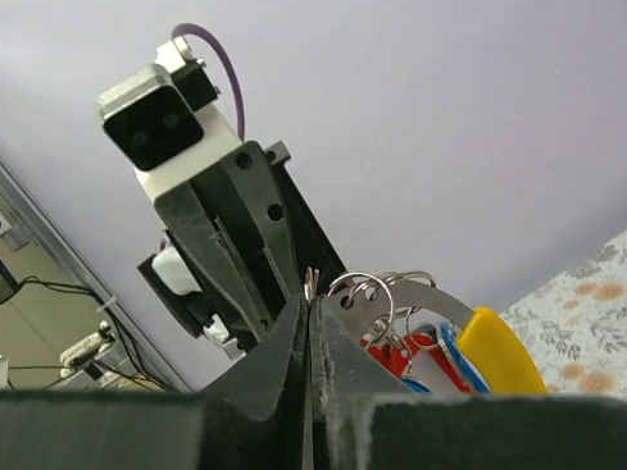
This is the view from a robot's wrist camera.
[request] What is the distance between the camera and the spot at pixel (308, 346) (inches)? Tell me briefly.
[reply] About 4.2 in from the camera.
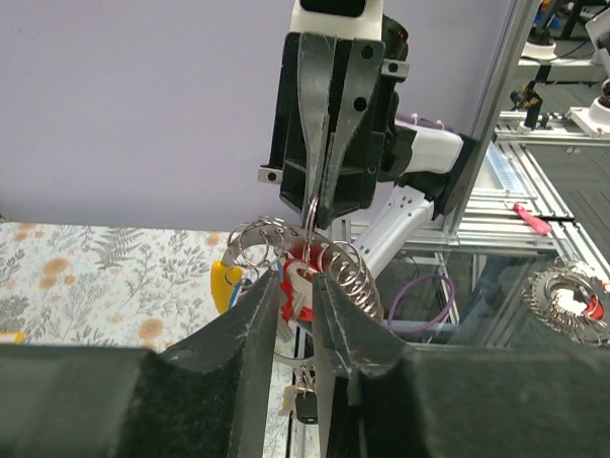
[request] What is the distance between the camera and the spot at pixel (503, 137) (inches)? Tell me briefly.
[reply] About 44.1 in from the camera.
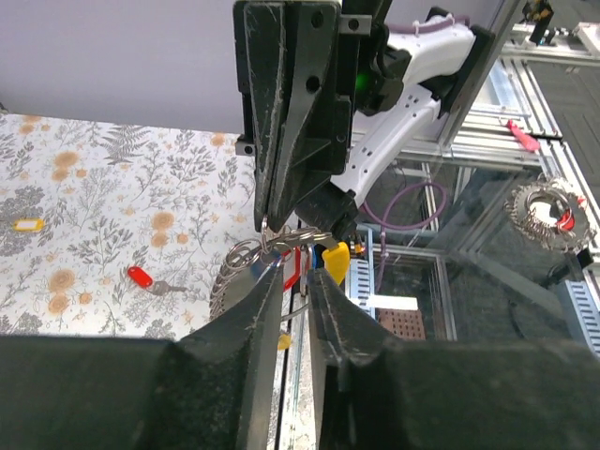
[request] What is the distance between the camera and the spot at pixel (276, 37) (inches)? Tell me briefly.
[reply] About 7.6 in from the camera.
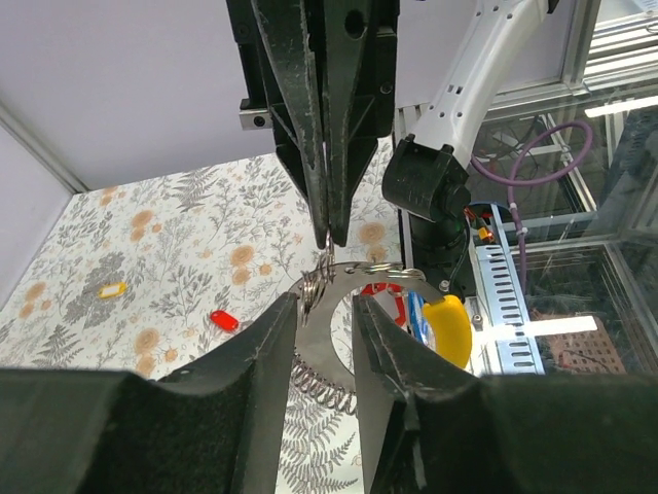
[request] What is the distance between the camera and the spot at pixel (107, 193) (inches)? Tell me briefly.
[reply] About 33.1 in from the camera.
